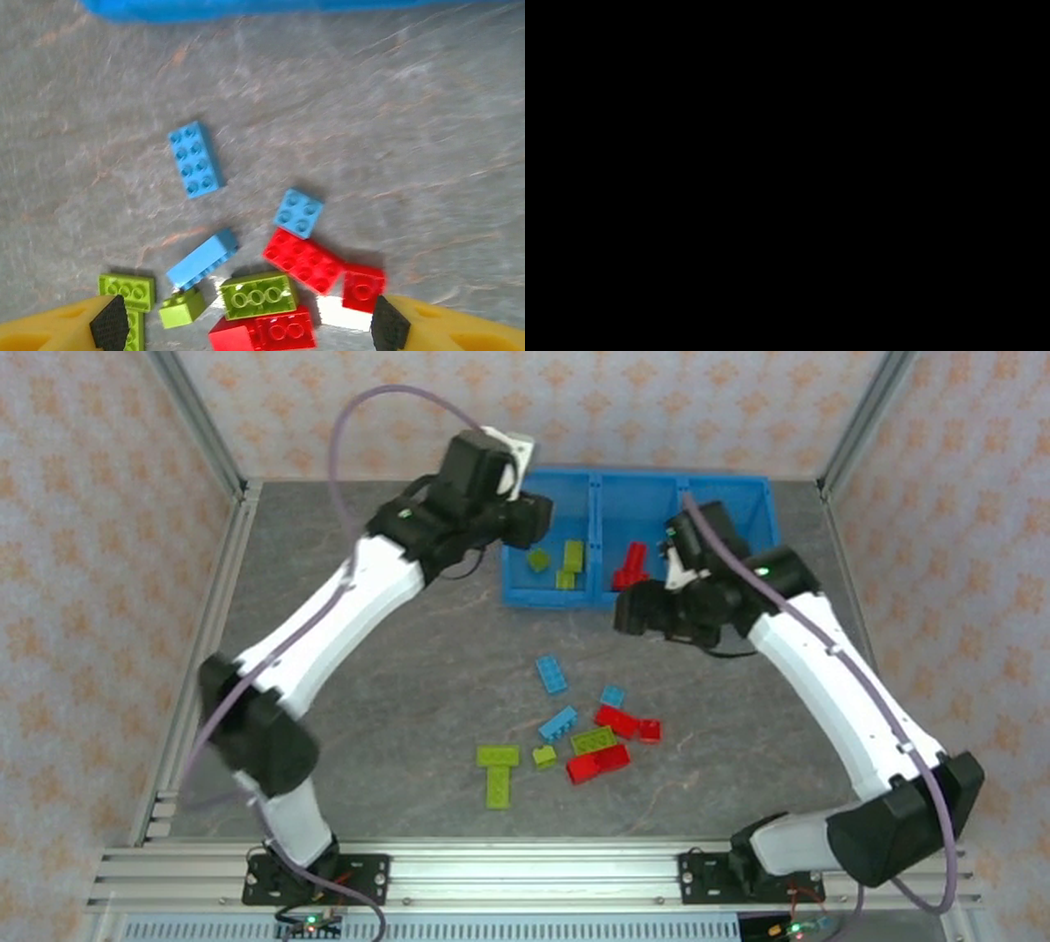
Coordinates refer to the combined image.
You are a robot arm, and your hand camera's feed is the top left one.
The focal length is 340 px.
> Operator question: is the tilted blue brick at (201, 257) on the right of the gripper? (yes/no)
No.
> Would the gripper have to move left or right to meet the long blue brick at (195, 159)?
Left.
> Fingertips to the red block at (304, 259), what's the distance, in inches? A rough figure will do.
~8 inches.
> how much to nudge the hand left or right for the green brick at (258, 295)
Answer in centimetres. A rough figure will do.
Right 1 centimetre.
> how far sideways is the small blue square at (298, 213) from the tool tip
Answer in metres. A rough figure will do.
Right 0.04 metres.
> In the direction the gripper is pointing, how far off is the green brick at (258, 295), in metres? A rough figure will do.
~0.16 metres.
